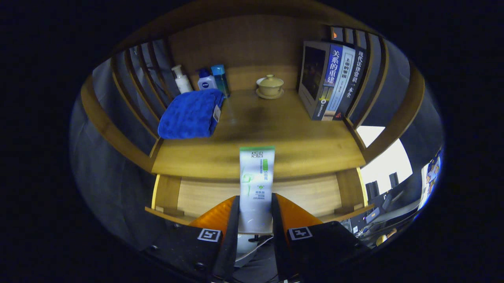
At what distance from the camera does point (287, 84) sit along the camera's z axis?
0.433 m

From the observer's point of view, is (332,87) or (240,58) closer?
(332,87)

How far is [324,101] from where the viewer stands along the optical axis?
0.263m

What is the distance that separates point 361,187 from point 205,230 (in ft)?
1.055

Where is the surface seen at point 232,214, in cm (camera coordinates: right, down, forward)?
(-2.2, 7.1, 10.2)

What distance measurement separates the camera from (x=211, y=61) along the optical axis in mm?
338

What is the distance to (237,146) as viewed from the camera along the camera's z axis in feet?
0.980

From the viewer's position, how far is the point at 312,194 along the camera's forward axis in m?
0.324

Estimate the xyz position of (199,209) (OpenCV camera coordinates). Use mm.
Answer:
(-171, 217, 319)

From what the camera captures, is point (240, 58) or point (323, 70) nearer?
point (323, 70)

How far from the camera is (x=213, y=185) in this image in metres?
0.364

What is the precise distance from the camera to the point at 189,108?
1.048 feet

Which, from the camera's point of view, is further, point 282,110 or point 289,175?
point 282,110

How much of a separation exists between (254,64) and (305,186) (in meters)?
0.488

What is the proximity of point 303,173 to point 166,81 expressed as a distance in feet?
1.777

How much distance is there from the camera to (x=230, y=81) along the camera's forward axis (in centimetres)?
42.2

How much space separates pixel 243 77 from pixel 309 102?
0.262m
